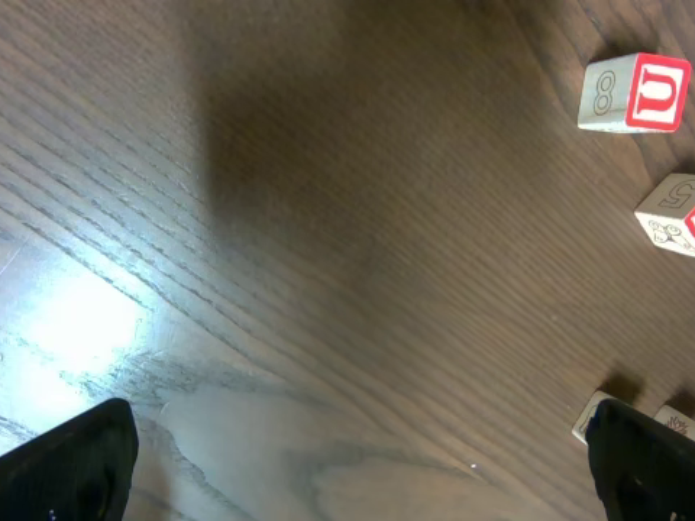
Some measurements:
forward fingertip travel left to the block at (x=636, y=84) = 14 centimetres.
the block at (x=636, y=84) lateral side relative to the gripper = Right.
Wrist image vertical direction from the gripper axis for the block at (x=636, y=84) = Up.
